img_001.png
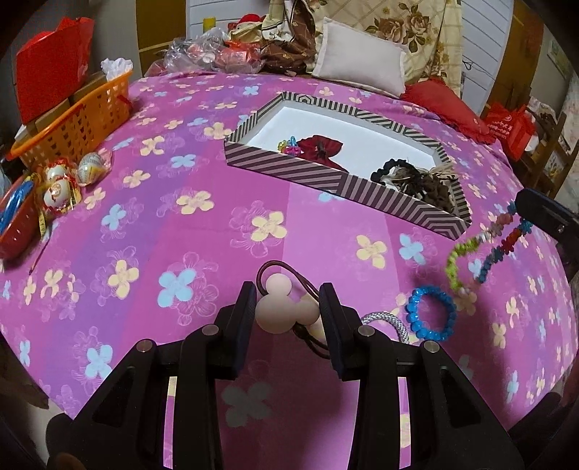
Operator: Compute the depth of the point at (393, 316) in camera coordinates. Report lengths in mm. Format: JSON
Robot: {"answer_mm": 171}
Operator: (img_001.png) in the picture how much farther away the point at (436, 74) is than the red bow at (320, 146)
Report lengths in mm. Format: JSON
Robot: {"answer_mm": 399}
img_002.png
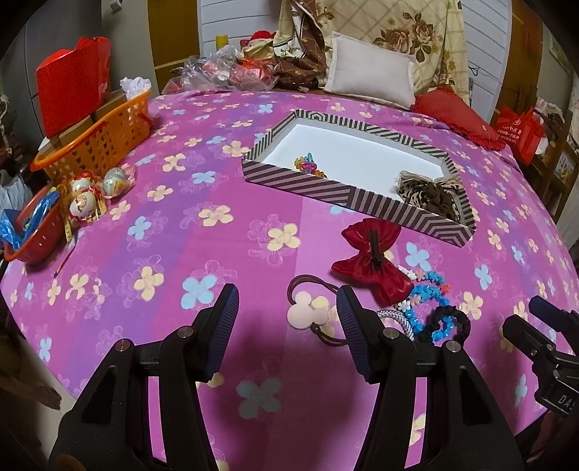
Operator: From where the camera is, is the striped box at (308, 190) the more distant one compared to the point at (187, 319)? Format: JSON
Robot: {"answer": true}
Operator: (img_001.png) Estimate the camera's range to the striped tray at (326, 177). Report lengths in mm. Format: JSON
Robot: {"answer_mm": 240}
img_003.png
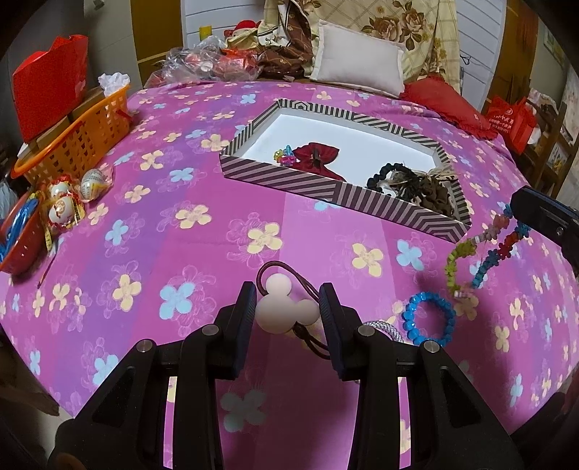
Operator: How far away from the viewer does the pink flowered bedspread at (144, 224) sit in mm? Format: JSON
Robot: {"answer_mm": 233}
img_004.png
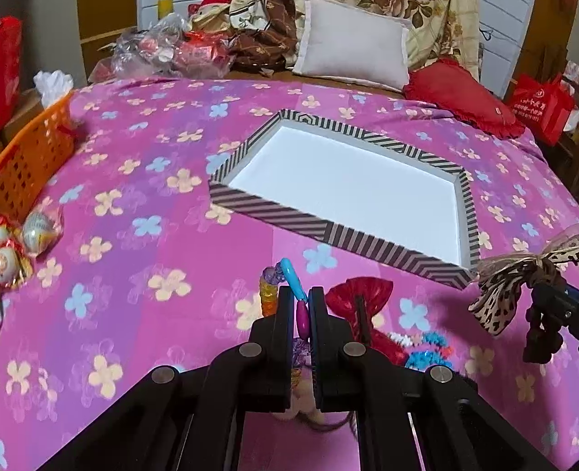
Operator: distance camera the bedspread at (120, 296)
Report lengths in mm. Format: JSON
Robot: {"answer_mm": 245}
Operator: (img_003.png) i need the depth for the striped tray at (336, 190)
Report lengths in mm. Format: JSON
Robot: {"answer_mm": 239}
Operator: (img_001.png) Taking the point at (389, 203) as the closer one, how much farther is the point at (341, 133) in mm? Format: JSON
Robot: {"answer_mm": 115}
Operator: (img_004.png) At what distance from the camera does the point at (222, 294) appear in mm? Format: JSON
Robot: {"answer_mm": 263}
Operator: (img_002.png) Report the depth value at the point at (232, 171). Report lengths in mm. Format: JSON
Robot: {"answer_mm": 324}
